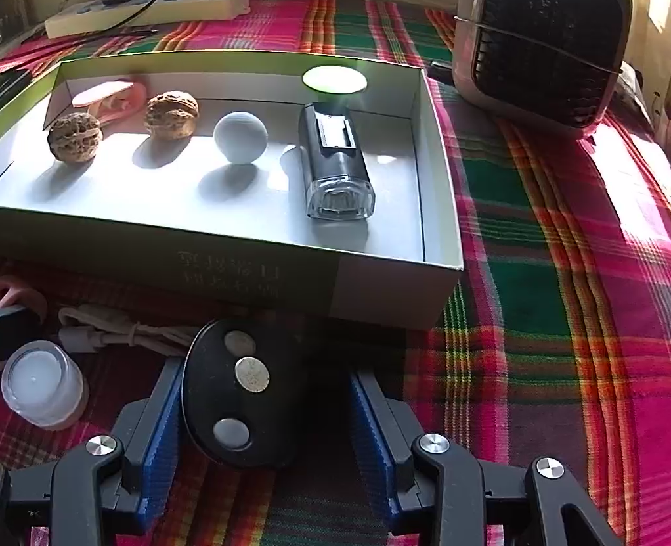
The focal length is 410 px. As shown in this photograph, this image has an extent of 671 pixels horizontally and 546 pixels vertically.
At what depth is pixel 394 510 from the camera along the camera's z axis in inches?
2.71

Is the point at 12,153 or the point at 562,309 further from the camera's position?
the point at 12,153

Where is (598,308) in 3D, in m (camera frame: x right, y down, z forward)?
(0.124, 0.017, 0.159)

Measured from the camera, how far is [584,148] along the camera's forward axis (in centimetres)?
25.0

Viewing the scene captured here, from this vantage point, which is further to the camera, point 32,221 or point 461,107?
point 461,107

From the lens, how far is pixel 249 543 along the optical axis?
94mm

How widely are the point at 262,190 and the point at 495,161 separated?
0.135m

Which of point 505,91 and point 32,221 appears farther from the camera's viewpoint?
point 505,91

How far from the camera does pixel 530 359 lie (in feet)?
0.461

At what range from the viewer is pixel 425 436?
8.4 cm

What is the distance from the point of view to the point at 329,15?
1.223ft

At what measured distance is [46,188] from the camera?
0.558ft

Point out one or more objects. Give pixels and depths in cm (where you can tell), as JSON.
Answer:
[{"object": "grey heater", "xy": [541, 27], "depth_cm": 19.0}, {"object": "coiled white cable", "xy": [128, 334]}, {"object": "power strip", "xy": [153, 15], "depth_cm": 33.7}, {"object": "black key fob", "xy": [239, 395], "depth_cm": 10.1}, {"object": "small white jar", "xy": [41, 382], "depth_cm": 9.8}]

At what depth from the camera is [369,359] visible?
13.6 cm

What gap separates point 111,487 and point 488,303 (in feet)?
0.466

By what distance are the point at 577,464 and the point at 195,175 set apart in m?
0.206

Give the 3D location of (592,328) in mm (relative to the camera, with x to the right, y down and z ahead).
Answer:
(116, 24, 152)

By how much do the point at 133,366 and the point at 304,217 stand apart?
0.304 feet
